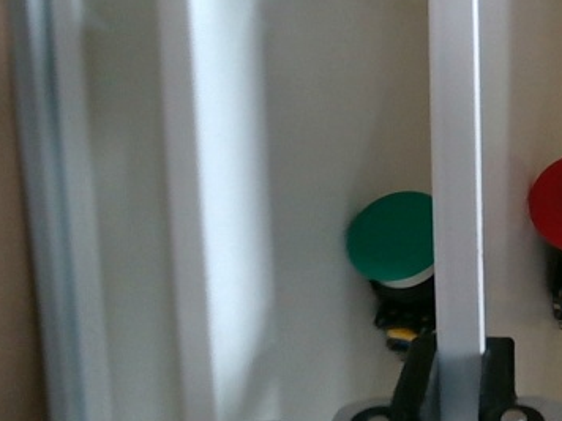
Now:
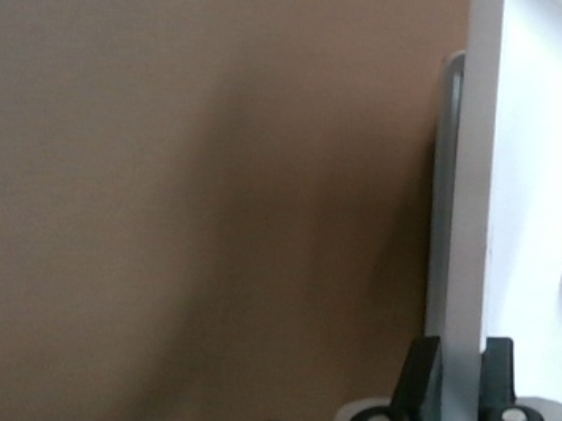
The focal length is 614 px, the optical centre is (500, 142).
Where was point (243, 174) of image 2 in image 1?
out of view
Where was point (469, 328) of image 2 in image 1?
moved
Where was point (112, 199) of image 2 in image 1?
out of view
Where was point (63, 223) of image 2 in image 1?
out of view
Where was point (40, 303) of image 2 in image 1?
out of view
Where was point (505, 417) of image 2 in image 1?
on the gripper
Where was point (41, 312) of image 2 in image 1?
out of view
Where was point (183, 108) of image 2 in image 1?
out of view
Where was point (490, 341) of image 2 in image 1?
on the gripper
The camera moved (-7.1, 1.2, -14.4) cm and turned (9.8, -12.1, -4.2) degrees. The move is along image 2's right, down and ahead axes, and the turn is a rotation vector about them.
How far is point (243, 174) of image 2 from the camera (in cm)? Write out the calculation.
Match in image 1: out of view, so can't triangulate
Depth ≈ 26.4 cm
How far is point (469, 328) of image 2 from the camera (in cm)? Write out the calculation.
Match in image 1: it moved, so can't triangulate
Depth ≈ 15.4 cm
